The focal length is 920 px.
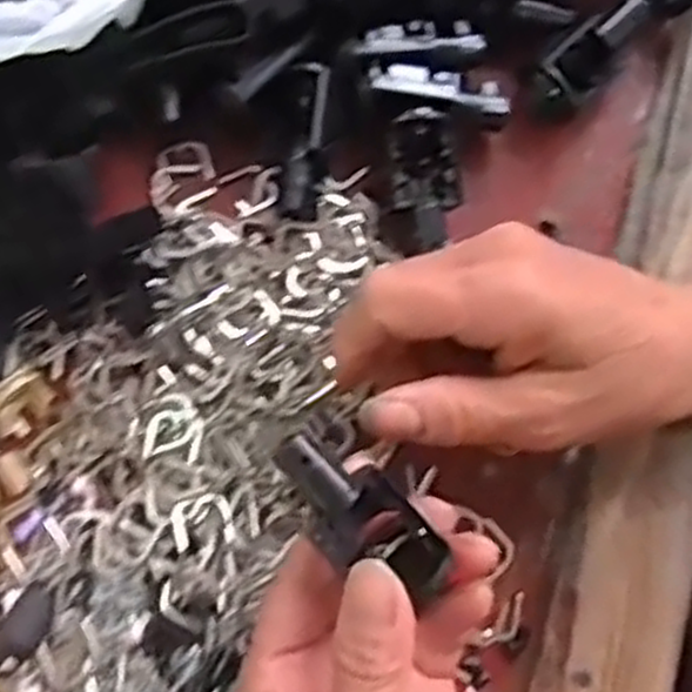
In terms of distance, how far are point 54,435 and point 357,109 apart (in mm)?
155

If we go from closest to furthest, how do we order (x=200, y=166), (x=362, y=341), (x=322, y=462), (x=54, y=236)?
(x=322, y=462) → (x=362, y=341) → (x=54, y=236) → (x=200, y=166)

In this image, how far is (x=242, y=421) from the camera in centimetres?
30.9

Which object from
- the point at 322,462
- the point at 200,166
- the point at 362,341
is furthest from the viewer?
the point at 200,166

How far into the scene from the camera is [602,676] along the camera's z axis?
30.3 centimetres

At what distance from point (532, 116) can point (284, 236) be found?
4.08 inches

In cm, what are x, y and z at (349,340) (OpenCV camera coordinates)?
(0.1, -0.2, 27.3)

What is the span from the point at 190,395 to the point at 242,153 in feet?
0.31

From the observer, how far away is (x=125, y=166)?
33.5 cm

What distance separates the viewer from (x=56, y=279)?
0.31 m

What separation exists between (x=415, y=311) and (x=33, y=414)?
0.14 meters

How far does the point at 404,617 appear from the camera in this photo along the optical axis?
0.759 feet

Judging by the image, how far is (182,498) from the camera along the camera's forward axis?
0.992ft

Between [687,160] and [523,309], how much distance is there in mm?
122

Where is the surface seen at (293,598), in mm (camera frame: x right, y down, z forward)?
(-15, 69, 257)

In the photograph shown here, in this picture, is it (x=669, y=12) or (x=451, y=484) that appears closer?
(x=451, y=484)

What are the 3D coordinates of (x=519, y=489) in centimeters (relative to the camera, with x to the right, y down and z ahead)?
(6.0, 4.9, 32.4)

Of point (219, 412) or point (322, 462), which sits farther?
point (219, 412)

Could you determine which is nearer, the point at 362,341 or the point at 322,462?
the point at 322,462

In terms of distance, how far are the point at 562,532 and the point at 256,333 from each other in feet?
0.41

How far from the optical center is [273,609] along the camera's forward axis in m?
0.26

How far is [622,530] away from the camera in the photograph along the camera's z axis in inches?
12.25

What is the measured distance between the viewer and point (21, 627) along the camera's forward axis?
0.29 m
